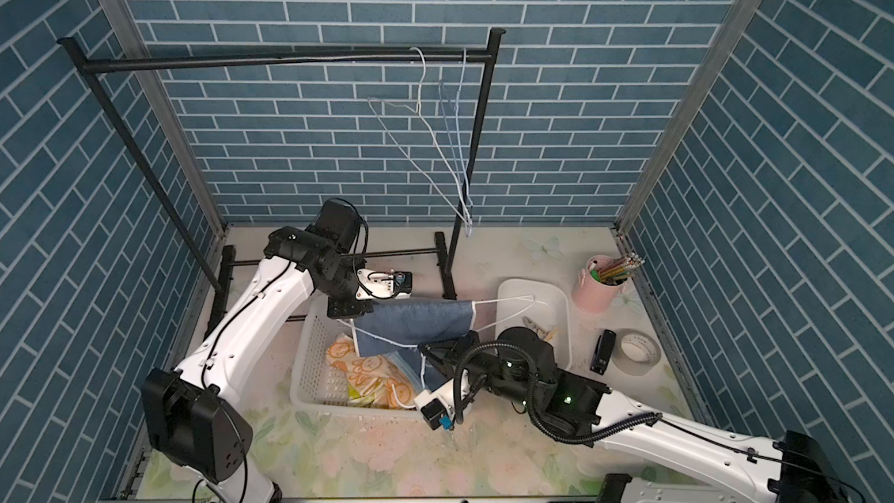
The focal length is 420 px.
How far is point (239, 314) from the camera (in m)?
0.487
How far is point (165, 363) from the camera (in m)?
1.003
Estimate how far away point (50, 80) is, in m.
0.679
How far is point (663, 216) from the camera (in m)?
1.096
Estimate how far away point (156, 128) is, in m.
0.972
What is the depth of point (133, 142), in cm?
72.8
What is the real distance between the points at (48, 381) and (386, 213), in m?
0.844
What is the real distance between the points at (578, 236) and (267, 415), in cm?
94.1
